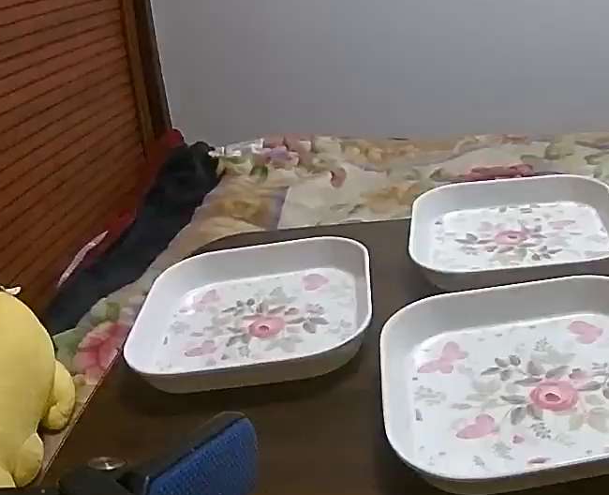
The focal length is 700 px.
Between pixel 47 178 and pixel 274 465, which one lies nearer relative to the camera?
pixel 274 465

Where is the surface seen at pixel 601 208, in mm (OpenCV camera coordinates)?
(214, -29, 478)

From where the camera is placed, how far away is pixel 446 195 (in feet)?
1.750

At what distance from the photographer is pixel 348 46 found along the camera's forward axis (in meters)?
2.182

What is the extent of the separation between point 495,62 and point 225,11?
2.926 ft

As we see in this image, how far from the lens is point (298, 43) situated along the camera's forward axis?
221.3cm

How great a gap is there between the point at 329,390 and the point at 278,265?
15.0cm

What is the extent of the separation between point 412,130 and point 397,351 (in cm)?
195.2

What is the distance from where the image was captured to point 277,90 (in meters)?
2.292

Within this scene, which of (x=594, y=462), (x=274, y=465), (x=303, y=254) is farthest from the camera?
(x=303, y=254)

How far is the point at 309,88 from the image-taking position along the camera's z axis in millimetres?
2267

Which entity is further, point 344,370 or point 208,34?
point 208,34

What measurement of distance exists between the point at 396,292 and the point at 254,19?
1938 mm

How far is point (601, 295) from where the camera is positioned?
36.9 centimetres

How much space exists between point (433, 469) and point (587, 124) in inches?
81.24

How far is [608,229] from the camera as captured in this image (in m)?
0.456

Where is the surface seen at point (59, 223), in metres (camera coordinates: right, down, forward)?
(-0.409, -0.040, 1.114)

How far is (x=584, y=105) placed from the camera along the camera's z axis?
2.087 meters

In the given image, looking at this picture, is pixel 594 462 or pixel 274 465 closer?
pixel 594 462

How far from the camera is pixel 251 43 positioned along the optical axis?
88.46 inches

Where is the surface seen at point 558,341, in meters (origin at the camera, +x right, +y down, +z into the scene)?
(0.134, 0.051, 0.355)

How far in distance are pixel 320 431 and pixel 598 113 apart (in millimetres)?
2049

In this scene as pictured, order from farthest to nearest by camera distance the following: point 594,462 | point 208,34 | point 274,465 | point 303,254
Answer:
point 208,34 → point 303,254 → point 274,465 → point 594,462
